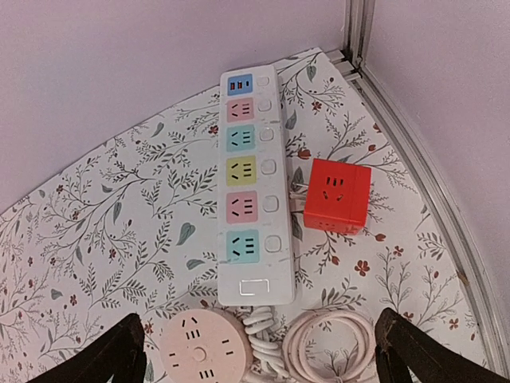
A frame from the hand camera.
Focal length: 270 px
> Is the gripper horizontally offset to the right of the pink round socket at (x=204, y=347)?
yes
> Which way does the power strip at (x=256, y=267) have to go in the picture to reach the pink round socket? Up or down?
down
